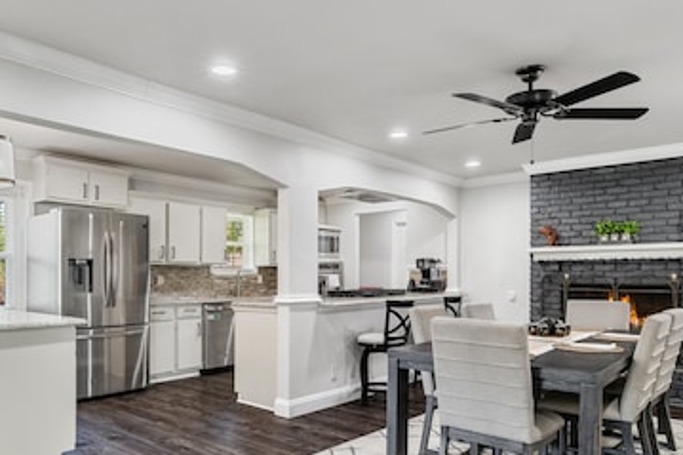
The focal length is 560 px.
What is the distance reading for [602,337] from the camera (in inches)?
157

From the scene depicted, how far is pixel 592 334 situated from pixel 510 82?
1.91 m

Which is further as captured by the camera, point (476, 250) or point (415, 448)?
point (476, 250)

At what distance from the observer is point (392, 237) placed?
339 inches

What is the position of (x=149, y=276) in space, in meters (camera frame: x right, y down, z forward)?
(-2.07, 0.54, 5.77)

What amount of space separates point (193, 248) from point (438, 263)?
10.7 ft

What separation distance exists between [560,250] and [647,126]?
1.66m

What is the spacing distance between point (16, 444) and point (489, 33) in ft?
11.3

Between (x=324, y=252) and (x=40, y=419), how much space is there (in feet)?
18.5

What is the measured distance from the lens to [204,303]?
6516 mm

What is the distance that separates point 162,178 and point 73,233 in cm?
164

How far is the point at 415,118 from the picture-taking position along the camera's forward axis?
464 centimetres

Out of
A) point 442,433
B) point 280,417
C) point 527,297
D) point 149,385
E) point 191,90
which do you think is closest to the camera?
point 442,433

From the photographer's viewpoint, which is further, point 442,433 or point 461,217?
point 461,217

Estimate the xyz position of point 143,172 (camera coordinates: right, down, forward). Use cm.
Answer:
(-230, -62, 632)

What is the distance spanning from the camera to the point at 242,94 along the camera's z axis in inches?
154

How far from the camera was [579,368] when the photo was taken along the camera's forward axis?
276cm

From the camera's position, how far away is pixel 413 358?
313 cm

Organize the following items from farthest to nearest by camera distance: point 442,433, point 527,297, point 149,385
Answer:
point 527,297, point 149,385, point 442,433

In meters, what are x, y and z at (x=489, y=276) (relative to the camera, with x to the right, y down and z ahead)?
(1.86, 0.66, 7.34)

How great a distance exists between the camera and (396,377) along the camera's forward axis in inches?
126

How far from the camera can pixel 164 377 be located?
19.8 ft
